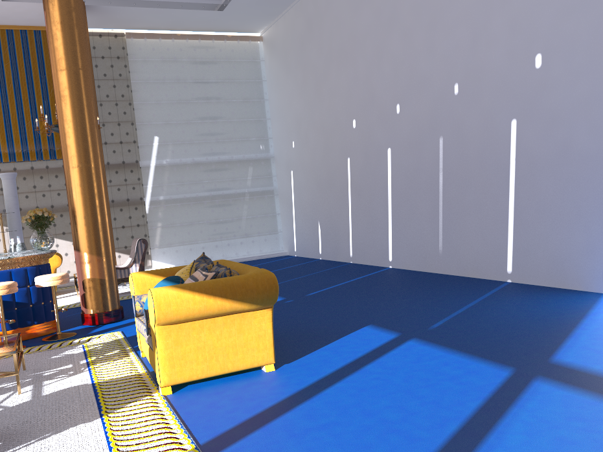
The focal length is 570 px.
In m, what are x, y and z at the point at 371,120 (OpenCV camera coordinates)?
(1.29, -1.93, 10.57)

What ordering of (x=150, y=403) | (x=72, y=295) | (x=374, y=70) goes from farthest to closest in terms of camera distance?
(x=72, y=295) > (x=374, y=70) > (x=150, y=403)

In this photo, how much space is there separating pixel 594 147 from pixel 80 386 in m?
5.75

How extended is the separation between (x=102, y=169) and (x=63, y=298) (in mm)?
4065

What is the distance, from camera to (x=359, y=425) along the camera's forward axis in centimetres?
342

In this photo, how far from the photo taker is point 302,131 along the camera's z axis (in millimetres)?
13406

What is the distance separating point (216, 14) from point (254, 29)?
1.60 metres

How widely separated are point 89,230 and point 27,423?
3.88 meters

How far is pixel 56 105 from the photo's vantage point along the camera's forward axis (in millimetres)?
7632

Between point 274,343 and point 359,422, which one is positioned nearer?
point 359,422

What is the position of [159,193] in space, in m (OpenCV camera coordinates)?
(-3.46, -0.78, 14.06)

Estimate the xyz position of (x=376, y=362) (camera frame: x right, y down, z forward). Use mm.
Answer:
(614, 1118, 4661)

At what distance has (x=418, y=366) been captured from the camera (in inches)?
175

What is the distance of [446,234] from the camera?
889 centimetres

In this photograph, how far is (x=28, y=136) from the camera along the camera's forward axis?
12.9 meters

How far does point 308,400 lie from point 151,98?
1152 centimetres

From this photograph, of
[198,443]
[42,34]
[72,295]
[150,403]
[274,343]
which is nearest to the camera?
[198,443]

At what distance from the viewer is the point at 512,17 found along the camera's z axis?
720 centimetres

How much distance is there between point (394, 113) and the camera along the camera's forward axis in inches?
388

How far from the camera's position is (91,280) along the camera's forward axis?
764 centimetres

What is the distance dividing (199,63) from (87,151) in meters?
7.50

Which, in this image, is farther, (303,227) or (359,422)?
(303,227)

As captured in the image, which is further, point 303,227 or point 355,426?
point 303,227
